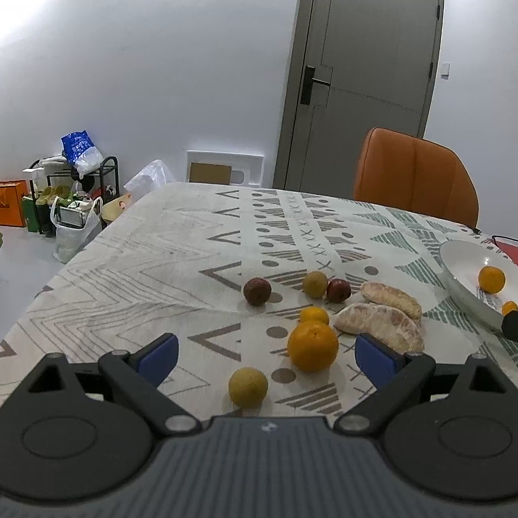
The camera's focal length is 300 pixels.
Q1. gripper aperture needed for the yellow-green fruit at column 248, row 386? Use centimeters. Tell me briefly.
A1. The width across the yellow-green fruit at column 248, row 386 works out to 2.7cm.

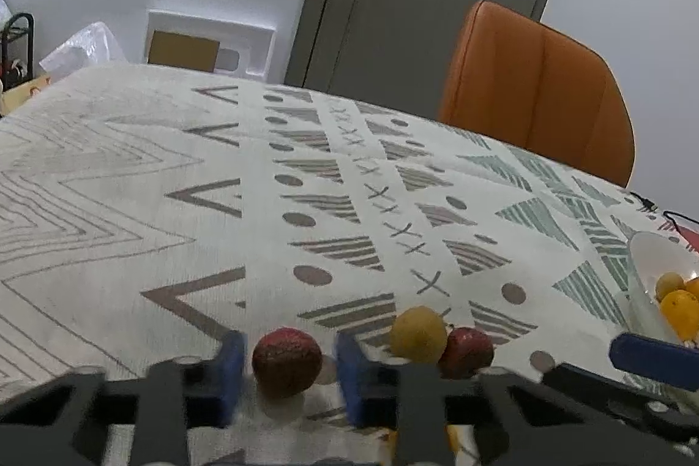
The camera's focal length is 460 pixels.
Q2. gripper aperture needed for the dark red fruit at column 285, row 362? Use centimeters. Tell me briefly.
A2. The width across the dark red fruit at column 285, row 362 works out to 2.6cm.

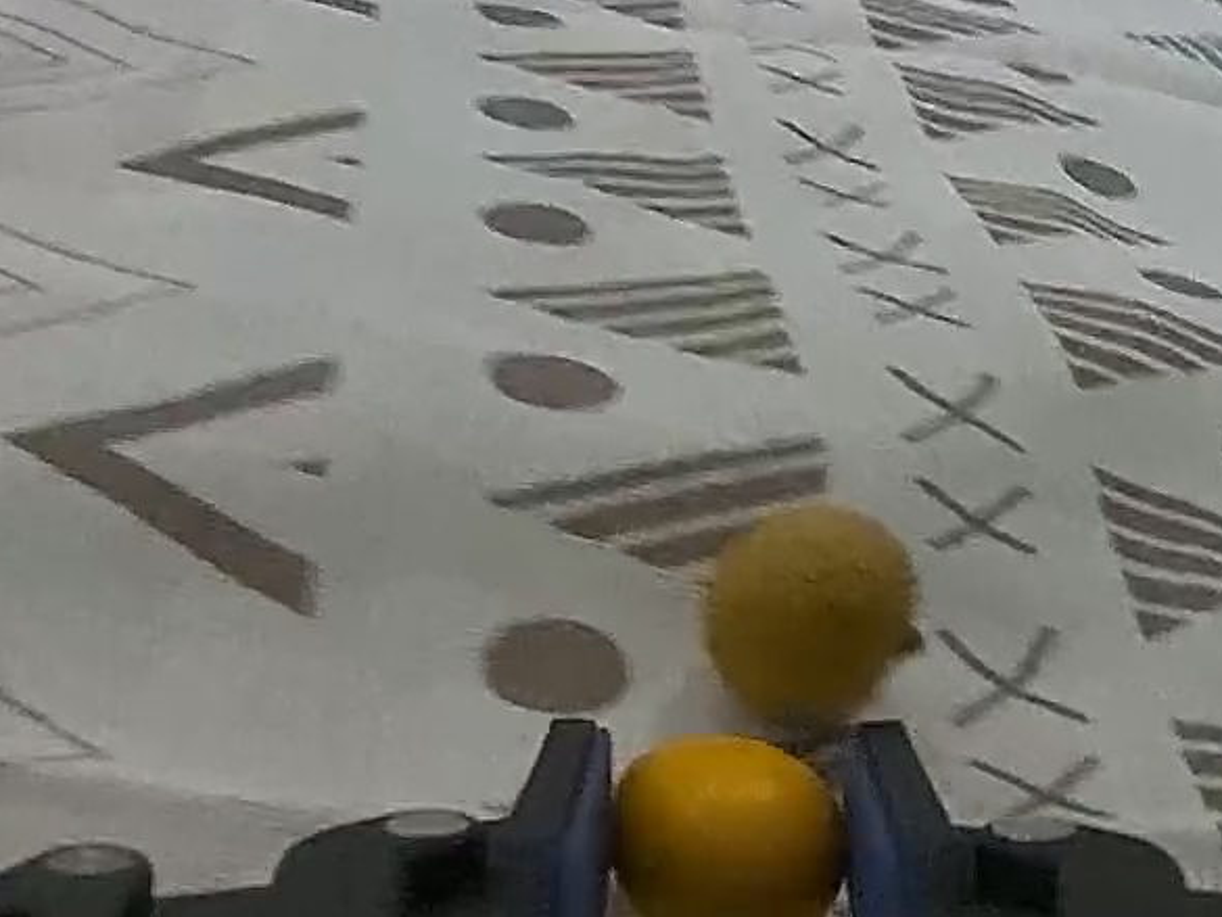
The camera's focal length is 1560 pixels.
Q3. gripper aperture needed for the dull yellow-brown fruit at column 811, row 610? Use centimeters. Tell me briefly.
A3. The width across the dull yellow-brown fruit at column 811, row 610 works out to 2.8cm.

